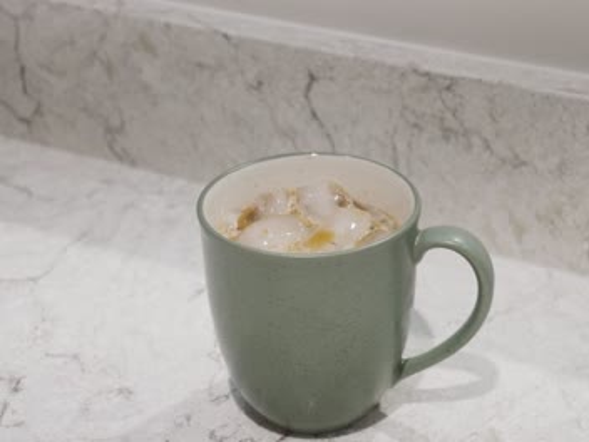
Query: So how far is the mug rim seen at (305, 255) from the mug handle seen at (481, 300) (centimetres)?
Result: ~8.0 centimetres
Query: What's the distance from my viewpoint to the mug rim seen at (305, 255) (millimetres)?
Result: 531 millimetres.
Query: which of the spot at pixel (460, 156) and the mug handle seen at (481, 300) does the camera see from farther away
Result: The spot at pixel (460, 156), it's more distant.
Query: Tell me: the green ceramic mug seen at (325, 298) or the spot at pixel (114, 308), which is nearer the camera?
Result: The green ceramic mug seen at (325, 298) is the nearer one.
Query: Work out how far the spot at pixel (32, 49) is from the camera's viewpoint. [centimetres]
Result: I'd say 79.1 centimetres.
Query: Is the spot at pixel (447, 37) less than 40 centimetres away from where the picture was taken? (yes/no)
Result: No
